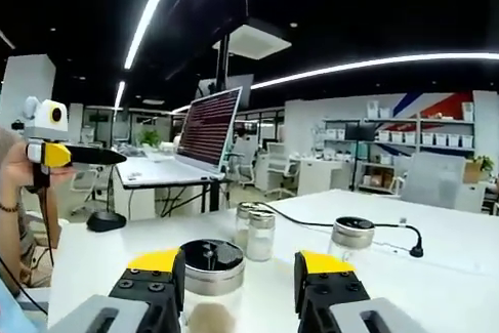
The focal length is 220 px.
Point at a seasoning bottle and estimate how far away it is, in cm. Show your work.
Position in the image: (261, 219)
Edges: (248, 234), (274, 236)
Apparent span = sqrt((274 - 248)^2 + (236 - 234)^2) = 26 px
Real span ≈ 4.6 cm
Distance from the camera = focal length * real span / apparent span = 220 * 4.6 / 26 = 38.9 cm
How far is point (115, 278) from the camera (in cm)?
24.5
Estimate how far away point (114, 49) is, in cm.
324.6
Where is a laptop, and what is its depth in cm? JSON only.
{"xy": [198, 160], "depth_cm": 66.0}
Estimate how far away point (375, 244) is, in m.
0.40
